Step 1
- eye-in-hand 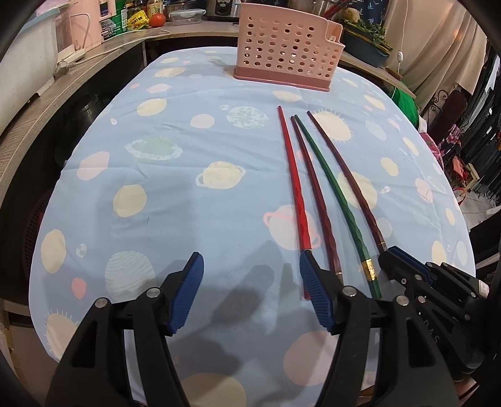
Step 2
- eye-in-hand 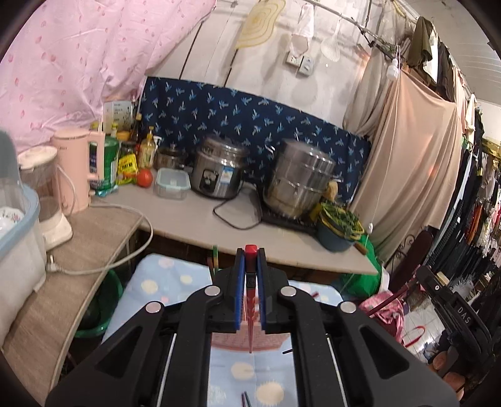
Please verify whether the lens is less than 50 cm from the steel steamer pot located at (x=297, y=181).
no
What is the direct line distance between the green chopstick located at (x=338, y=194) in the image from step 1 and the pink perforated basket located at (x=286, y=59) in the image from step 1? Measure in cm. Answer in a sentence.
The vector from the green chopstick located at (x=338, y=194) in the image from step 1 to the pink perforated basket located at (x=286, y=59) in the image from step 1 has a length of 24.4 cm.
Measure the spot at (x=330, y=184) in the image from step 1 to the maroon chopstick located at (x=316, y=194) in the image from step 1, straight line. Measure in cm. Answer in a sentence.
distance from the spot at (x=330, y=184) in the image from step 1 to the maroon chopstick located at (x=316, y=194) in the image from step 1 is roughly 2.5 cm
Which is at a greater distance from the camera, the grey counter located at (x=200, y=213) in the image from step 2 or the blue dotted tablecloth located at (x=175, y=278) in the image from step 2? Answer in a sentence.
For the grey counter located at (x=200, y=213) in the image from step 2 versus the blue dotted tablecloth located at (x=175, y=278) in the image from step 2, the deeper object is the grey counter.
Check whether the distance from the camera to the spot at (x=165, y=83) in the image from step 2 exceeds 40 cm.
yes
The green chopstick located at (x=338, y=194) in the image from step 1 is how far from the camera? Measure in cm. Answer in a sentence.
The distance from the camera to the green chopstick located at (x=338, y=194) in the image from step 1 is 17.7 cm.
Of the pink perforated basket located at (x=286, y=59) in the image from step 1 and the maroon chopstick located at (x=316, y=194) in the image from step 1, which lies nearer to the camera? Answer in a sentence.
Of the pink perforated basket located at (x=286, y=59) in the image from step 1 and the maroon chopstick located at (x=316, y=194) in the image from step 1, the shallower in depth is the maroon chopstick.
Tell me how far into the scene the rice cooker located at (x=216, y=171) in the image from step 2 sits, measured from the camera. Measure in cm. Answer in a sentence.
The depth of the rice cooker located at (x=216, y=171) in the image from step 2 is 80.1 cm.
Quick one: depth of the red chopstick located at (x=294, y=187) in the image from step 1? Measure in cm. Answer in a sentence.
Seen from the camera, the red chopstick located at (x=294, y=187) in the image from step 1 lies at a depth of 17.6 cm.
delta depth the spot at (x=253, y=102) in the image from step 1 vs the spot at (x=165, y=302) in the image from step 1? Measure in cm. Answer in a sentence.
Taking the spot at (x=165, y=302) in the image from step 1 as the reference, the spot at (x=253, y=102) in the image from step 1 is farther away by 17.5 cm.
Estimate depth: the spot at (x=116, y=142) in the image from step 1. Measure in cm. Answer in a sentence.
The camera is separated from the spot at (x=116, y=142) in the image from step 1 by 18.2 cm.
